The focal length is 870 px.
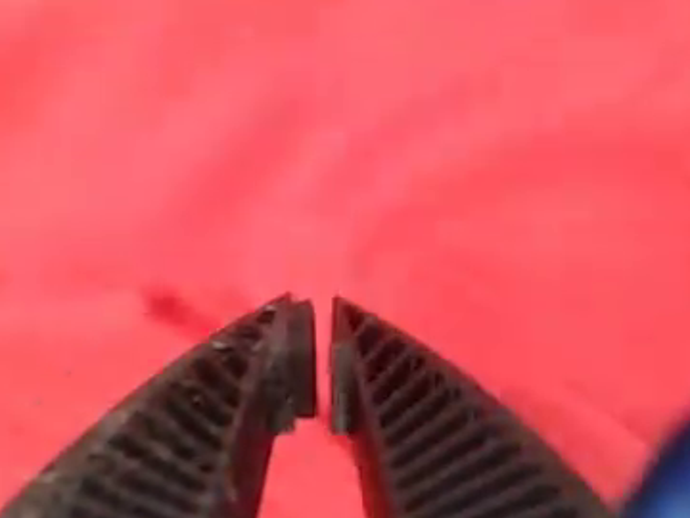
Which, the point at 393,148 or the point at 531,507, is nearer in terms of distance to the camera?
the point at 531,507

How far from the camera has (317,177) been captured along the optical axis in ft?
0.527

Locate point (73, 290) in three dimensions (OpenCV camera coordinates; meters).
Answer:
(-0.049, 0.006, 0.160)

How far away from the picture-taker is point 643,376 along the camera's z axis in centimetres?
16.8

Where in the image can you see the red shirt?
[342,29]

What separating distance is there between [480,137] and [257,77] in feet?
0.138

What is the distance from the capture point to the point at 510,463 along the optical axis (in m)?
0.097

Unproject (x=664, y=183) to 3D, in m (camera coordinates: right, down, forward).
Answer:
(0.060, -0.014, 0.162)

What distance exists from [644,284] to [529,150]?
3.4 centimetres

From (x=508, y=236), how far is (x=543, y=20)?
0.041 metres

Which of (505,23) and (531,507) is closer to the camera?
(531,507)

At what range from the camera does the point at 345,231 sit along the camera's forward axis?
162 mm

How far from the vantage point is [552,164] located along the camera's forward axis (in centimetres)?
16.1

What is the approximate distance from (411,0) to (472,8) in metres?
0.011

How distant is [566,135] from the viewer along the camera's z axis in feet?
0.522

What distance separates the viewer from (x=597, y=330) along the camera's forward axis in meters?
0.166

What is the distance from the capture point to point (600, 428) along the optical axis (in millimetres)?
168

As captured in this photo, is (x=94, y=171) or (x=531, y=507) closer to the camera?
(x=531, y=507)
